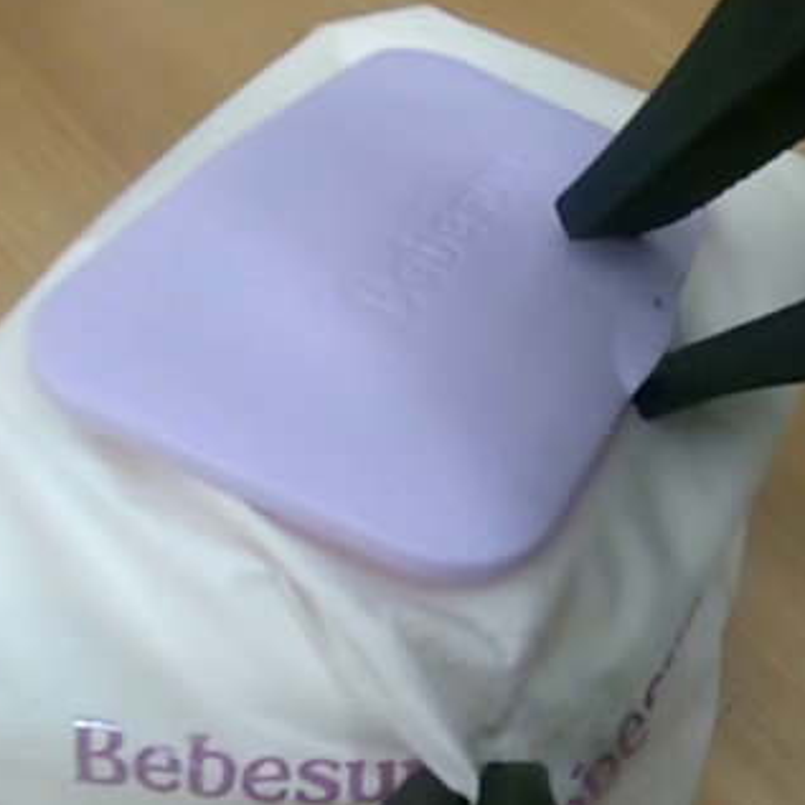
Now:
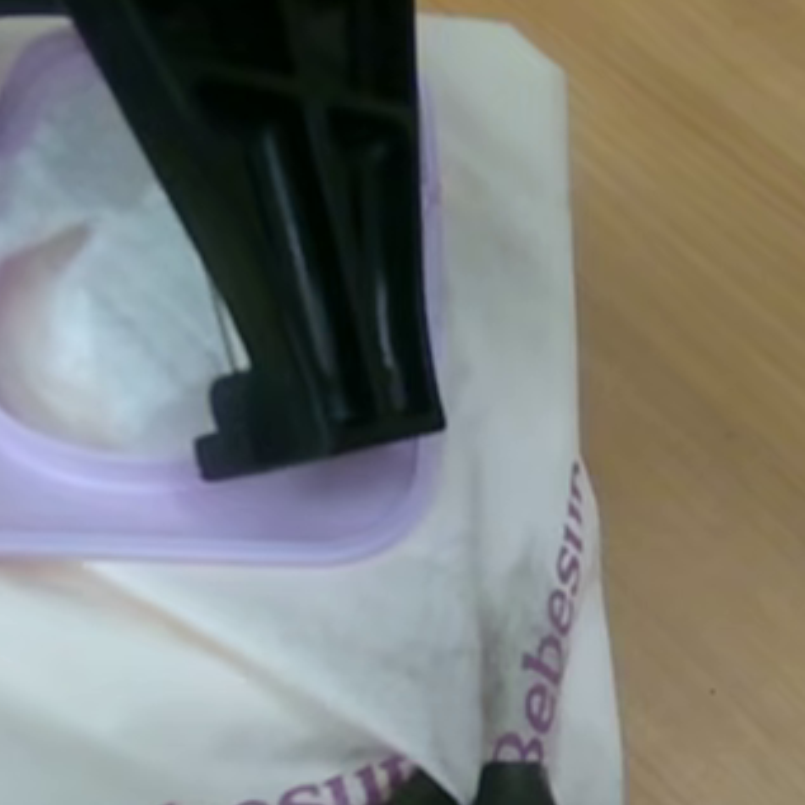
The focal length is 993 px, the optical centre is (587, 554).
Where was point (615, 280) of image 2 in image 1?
hidden
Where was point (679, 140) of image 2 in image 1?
hidden
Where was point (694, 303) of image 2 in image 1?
hidden
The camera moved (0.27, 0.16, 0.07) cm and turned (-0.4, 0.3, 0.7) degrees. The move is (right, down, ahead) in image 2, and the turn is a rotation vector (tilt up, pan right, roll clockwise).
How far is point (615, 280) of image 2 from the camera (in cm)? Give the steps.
In image 1: hidden, so can't triangulate
Estimated depth ~ 26.6 cm
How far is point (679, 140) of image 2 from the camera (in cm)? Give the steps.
In image 1: hidden, so can't triangulate
Estimated depth ~ 30.9 cm
